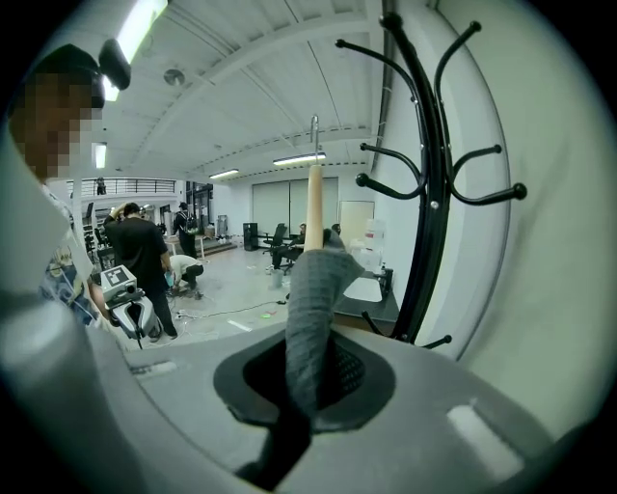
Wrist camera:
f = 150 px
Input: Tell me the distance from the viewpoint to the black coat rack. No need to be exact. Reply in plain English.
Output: It's 0.2 m away.
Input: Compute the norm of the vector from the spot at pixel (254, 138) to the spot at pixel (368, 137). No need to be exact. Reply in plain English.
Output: Close to 2.2 m.
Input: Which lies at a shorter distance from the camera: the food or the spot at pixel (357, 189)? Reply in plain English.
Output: I don't see any food in this image.
